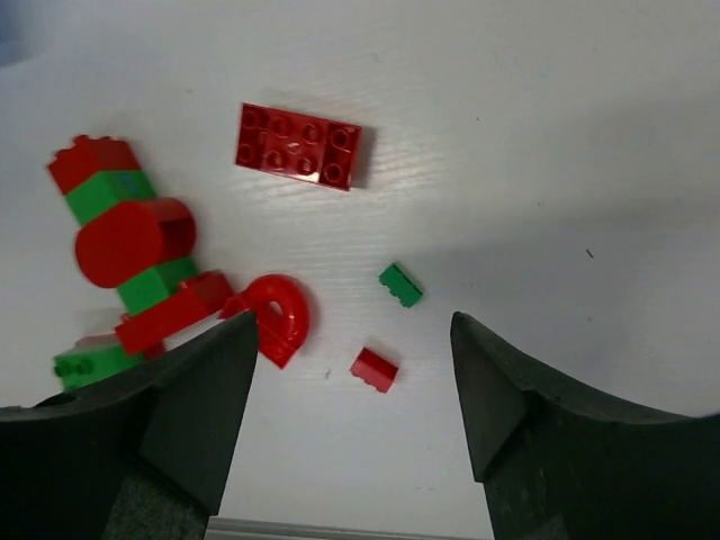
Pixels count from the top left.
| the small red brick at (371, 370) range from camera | 240 mm |
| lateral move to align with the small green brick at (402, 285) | right by 22 mm |
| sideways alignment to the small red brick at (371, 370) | right by 7 mm |
